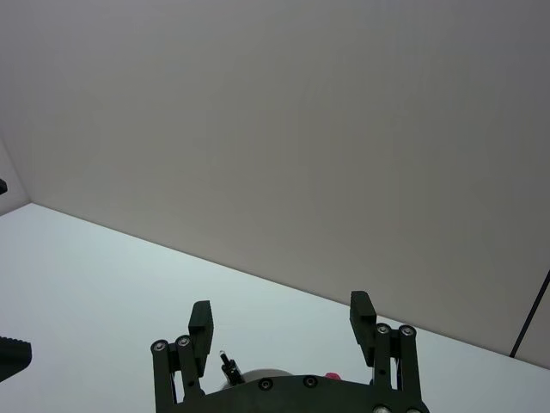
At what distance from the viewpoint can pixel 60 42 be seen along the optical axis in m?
0.51

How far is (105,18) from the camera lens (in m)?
0.45

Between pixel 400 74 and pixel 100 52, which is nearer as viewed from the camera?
pixel 400 74

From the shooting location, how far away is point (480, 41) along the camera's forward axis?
279mm

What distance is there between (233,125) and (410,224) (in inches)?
9.81

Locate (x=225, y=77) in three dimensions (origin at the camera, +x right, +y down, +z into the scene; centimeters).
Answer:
(-5.8, -15.7, 41.0)

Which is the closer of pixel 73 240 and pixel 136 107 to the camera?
pixel 136 107

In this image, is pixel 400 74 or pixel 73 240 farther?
pixel 73 240

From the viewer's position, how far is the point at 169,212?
58.3 centimetres

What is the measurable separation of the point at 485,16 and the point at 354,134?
14.8 cm

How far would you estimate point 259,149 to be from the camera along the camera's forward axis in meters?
0.44

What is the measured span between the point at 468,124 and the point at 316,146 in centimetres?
15.6

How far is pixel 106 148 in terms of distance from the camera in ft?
1.90

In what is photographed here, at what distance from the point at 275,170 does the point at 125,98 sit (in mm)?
261

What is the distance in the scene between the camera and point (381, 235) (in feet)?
1.35

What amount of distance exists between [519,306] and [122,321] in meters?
0.51

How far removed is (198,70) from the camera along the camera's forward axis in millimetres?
423

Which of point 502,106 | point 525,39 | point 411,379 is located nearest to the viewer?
point 411,379

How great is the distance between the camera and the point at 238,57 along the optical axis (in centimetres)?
39.0

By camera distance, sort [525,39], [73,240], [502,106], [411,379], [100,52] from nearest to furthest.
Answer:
[411,379], [525,39], [502,106], [100,52], [73,240]

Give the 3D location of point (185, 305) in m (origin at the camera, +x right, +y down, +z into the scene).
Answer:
(-0.130, 0.147, 0.501)

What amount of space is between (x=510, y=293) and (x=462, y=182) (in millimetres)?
142

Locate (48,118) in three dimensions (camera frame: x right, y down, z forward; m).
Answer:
(-0.415, -0.164, 0.620)
